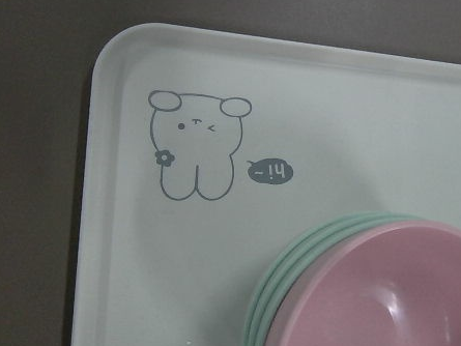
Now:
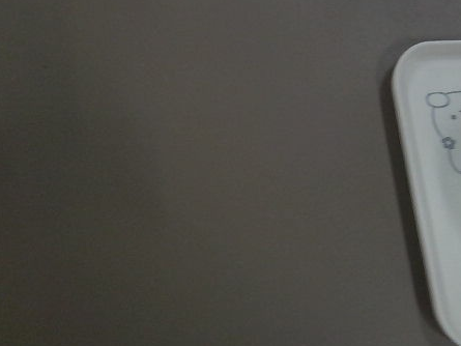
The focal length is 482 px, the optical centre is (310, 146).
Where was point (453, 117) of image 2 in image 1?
[180, 126]
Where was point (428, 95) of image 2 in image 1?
[153, 93]
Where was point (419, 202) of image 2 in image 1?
[93, 226]
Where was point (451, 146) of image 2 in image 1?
[166, 162]
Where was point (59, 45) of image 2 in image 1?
out of view
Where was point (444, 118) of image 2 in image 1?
[168, 126]
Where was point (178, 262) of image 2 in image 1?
out of view
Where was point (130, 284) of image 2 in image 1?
out of view
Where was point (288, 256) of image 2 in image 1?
out of view
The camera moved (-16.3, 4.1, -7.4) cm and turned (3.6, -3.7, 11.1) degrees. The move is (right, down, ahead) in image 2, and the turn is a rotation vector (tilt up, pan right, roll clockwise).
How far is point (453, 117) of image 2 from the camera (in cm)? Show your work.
In image 1: (180, 126)
Lens distortion: small
Without the rotation = (180, 126) rotated by (-3.6, 3.7, -11.1) degrees = (214, 178)
Parallax in x = 214 - 453 = -239 px
Pixels from centre = 214 - 310 = -96 px
Depth = (focal length × move right - pixels from centre × move ahead) / parallax = (482 × (-16.3) - (-96) × (-7.4)) / (-239) = (-7856.6 - 710.4) / (-239) = -8567 / (-239) = 35.8 cm
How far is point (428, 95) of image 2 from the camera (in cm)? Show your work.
In image 1: (153, 93)
Lens distortion: small
Without the rotation = (153, 93) rotated by (-3.6, 3.7, -11.1) degrees = (183, 152)
Parallax in x = 183 - 428 = -245 px
Pixels from centre = 183 - 310 = -127 px
Depth = (focal length × move right - pixels from centre × move ahead) / parallax = (482 × (-16.3) - (-127) × (-7.4)) / (-245) = (-7856.6 - 939.8) / (-245) = -8796.4 / (-245) = 35.9 cm
